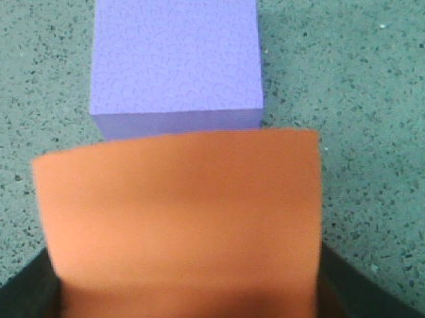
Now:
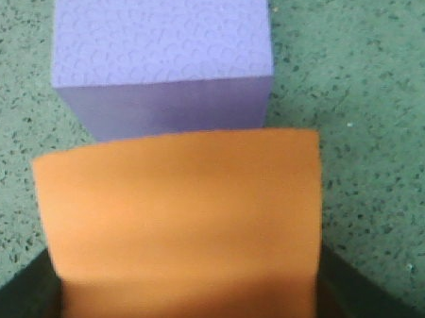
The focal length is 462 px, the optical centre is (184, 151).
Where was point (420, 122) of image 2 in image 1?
[384, 147]
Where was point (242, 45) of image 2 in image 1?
[239, 85]
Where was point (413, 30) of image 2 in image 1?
[379, 71]
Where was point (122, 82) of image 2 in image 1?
[145, 111]
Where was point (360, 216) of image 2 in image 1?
[333, 224]
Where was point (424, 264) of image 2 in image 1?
[385, 265]
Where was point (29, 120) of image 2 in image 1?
[57, 140]
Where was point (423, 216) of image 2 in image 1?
[385, 225]
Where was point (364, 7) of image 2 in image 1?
[339, 51]
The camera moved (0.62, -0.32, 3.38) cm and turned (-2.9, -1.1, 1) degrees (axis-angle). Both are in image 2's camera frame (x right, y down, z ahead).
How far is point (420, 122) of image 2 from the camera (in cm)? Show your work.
Same point in image 1: (384, 147)
Lens distortion: small
Without the rotation = (384, 147) rotated by (2.9, 1.1, -1) degrees = (395, 120)
Disparity in x = 395 - 420 = -25 px
Pixels from centre = 395 - 184 = 211 px
Depth = (focal length × move right - pixels from centre × move ahead) / disparity = (462 × 0.62 - 211 × 3.38) / (-25) = (286.44 - 713.18) / (-25) = -426.74 / (-25) = 17.1 cm
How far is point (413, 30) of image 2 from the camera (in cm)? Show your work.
Same point in image 1: (379, 71)
Lens distortion: small
Without the rotation = (379, 71) rotated by (2.9, 1.1, -1) degrees = (390, 42)
Disparity in x = 390 - 413 = -23 px
Pixels from centre = 390 - 184 = 206 px
Depth = (focal length × move right - pixels from centre × move ahead) / disparity = (462 × 0.62 - 206 × 3.38) / (-23) = (286.44 - 696.28) / (-23) = -409.84 / (-23) = 17.8 cm
